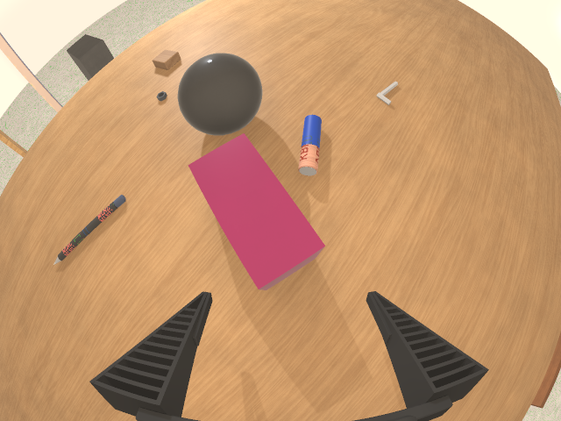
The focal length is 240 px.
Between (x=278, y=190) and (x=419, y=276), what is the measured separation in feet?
0.40

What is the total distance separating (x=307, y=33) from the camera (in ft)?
0.82

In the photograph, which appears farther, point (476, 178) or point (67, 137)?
point (67, 137)

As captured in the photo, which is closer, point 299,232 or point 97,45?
point 299,232

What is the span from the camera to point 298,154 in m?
0.19

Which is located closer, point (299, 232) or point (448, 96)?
point (299, 232)

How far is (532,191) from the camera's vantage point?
171 mm

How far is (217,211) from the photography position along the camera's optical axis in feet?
0.41

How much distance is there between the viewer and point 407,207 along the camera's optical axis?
170 millimetres

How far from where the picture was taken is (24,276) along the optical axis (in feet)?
0.51

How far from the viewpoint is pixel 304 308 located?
0.488 ft

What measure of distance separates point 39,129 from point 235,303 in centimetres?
271.8

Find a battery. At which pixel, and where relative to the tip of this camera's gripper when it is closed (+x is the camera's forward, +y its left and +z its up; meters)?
[310, 146], offset (0.045, -0.016, 0.097)

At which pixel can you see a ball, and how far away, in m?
(220,94), 0.141 m

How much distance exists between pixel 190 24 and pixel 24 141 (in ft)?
8.75

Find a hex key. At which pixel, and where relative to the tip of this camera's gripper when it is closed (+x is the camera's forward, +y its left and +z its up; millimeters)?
[386, 91], offset (79, -100, 168)

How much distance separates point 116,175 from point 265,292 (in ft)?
0.56

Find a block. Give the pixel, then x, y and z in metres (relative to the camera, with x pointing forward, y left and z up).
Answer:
(256, 212), at (0.124, 0.012, -0.001)

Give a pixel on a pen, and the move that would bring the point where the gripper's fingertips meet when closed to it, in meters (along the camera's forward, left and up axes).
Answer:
(90, 227), offset (0.038, 0.172, 0.034)

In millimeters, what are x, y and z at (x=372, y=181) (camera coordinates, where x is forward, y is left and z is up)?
(177, -72, 22)

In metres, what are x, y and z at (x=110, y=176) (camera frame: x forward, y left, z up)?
(0.188, 0.160, 0.032)

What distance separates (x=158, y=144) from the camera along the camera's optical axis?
19.6 centimetres

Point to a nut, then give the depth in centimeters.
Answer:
(161,96), 21.8 centimeters
